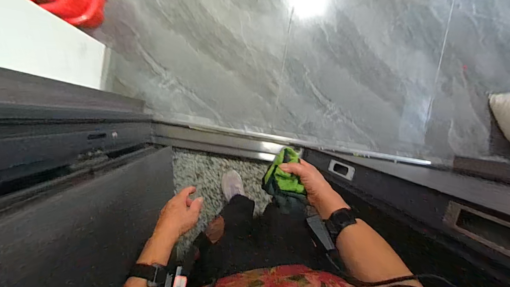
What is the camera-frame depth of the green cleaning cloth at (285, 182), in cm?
54.6
